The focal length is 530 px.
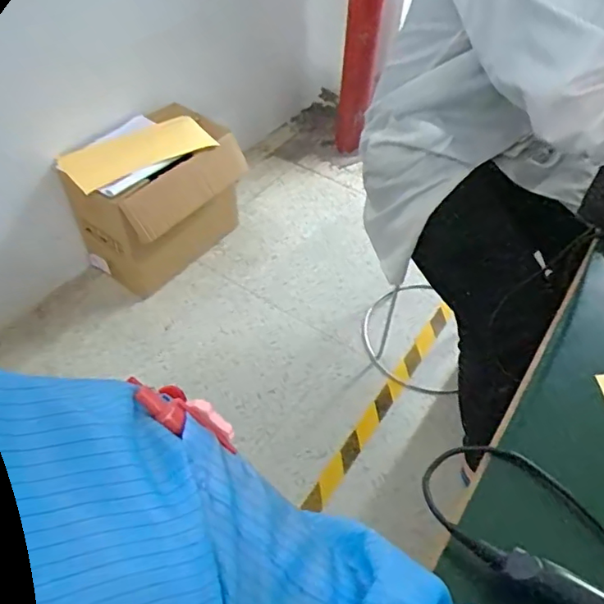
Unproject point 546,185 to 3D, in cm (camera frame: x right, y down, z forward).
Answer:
(44.5, -21.3, 96.7)

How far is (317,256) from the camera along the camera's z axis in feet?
5.472

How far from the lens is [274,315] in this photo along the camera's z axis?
1500 millimetres

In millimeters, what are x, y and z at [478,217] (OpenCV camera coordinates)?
(319, -152, 957)

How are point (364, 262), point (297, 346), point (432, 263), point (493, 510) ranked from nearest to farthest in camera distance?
1. point (493, 510)
2. point (432, 263)
3. point (297, 346)
4. point (364, 262)

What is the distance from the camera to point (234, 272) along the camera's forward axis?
161.4cm

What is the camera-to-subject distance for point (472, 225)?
0.965 meters

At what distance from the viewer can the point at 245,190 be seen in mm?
1878

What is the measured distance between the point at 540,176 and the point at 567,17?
1.084 ft

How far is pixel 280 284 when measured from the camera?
1.582m

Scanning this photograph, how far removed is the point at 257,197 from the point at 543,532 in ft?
5.149

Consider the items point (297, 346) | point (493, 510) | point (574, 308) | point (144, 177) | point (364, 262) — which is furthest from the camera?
point (364, 262)

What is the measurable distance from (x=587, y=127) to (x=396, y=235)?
39.7 centimetres

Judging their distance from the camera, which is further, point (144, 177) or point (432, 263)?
point (144, 177)

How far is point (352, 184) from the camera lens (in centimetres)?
188.5

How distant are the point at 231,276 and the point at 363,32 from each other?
3.123 ft

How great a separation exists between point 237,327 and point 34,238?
71.6cm

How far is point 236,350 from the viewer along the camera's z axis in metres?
1.415

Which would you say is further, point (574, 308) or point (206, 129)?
point (206, 129)

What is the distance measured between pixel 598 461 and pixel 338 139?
180.6cm

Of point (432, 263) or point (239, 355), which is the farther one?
point (239, 355)

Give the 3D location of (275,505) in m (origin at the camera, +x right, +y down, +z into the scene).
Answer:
(-0.012, 0.095, 0.248)

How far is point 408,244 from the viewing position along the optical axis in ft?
3.301
